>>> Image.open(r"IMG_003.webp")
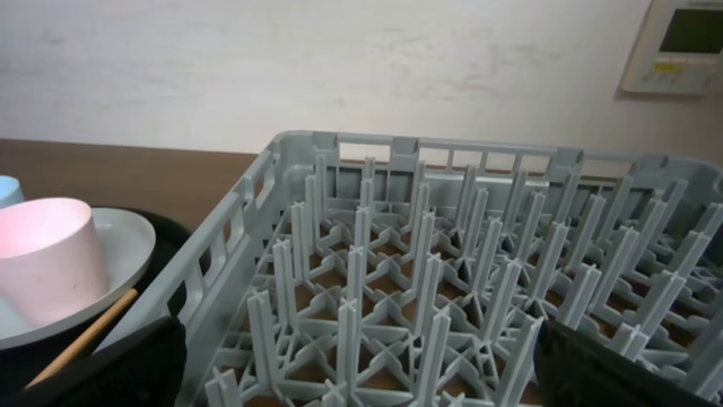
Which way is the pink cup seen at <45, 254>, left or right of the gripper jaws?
Left
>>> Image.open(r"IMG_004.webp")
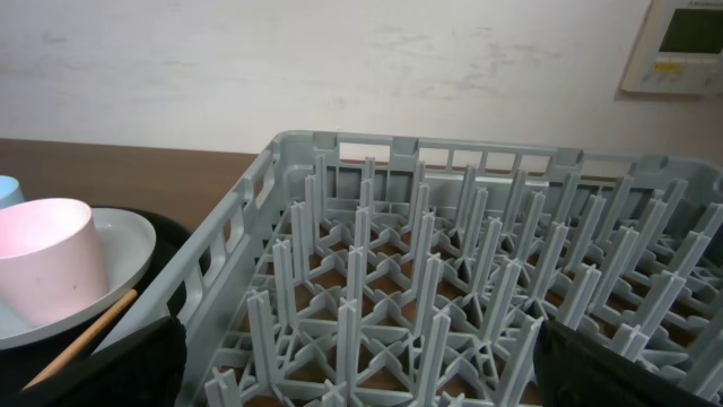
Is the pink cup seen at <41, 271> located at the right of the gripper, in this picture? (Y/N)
N
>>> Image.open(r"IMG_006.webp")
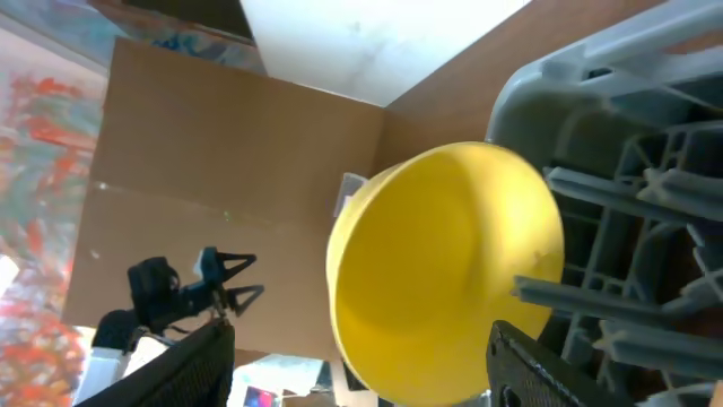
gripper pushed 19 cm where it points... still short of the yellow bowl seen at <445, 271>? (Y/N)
N
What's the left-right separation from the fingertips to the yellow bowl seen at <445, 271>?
4.8 cm to the right
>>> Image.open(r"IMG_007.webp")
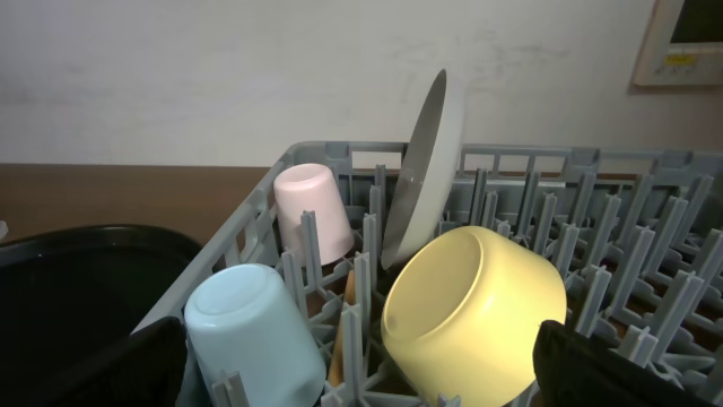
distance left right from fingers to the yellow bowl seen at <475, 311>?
5.8 cm to the right
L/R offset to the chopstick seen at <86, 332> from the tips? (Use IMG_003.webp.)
21.2 cm to the left
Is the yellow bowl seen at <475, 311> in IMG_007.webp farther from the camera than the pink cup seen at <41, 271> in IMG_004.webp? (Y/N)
N
